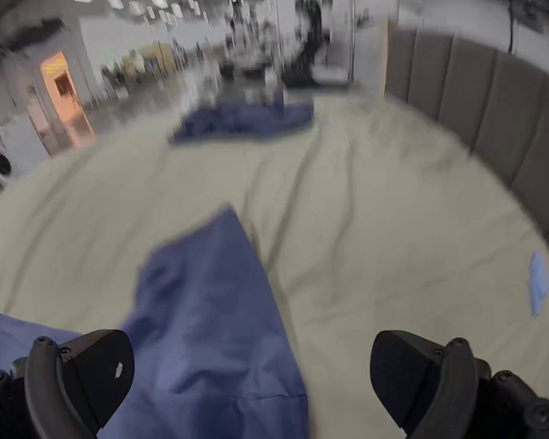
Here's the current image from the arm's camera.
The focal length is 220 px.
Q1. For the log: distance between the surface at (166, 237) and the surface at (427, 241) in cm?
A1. 30.3

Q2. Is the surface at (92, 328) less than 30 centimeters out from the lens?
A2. Yes.

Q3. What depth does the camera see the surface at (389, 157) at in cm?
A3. 33.5

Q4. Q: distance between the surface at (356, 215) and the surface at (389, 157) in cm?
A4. 17.2

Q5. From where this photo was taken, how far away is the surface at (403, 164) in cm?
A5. 32.1

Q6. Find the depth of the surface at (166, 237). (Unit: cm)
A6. 22.6

